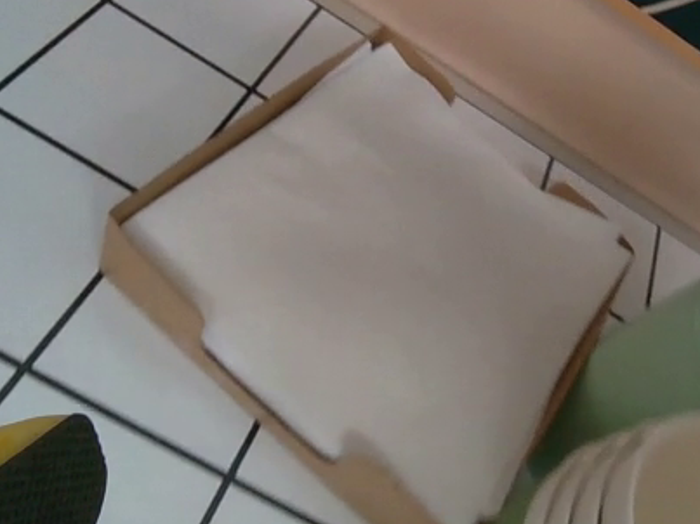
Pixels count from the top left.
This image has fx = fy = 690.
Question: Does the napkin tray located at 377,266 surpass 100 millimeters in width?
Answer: Yes.

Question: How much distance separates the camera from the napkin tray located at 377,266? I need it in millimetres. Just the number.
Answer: 344

